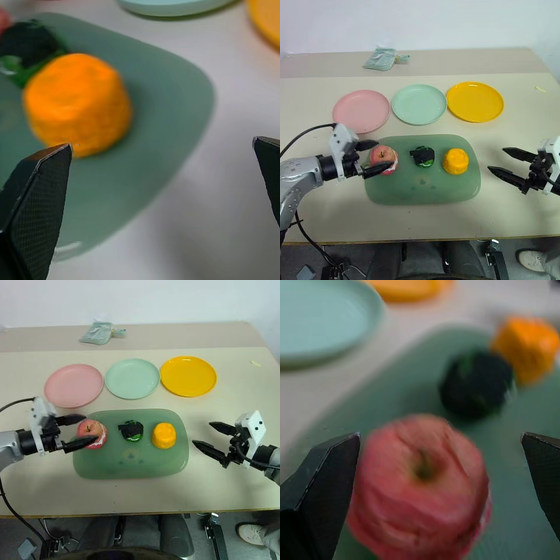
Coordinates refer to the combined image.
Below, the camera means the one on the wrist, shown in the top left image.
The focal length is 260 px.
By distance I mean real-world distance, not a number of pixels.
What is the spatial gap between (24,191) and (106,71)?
0.12 metres

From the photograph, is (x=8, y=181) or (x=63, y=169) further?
(x=63, y=169)

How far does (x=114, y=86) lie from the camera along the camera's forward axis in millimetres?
168

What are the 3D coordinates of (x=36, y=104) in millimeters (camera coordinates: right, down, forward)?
(-64, -22, 159)

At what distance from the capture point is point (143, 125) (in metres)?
0.20

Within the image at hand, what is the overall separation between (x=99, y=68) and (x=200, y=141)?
0.284ft

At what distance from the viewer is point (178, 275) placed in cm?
13.8

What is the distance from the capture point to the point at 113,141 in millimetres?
179

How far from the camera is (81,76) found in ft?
0.54

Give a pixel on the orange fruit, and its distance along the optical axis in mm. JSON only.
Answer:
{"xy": [78, 103], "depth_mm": 154}

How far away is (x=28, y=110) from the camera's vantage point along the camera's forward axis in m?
0.17

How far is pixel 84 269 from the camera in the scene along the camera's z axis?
0.487 ft

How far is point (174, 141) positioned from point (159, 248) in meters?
0.08

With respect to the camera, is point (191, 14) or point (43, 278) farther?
point (191, 14)

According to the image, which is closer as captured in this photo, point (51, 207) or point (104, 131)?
point (51, 207)

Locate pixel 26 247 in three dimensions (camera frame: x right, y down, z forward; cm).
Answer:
(-2.7, 2.6, 6.2)

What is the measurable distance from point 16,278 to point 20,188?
0.02 meters

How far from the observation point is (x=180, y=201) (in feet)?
0.54
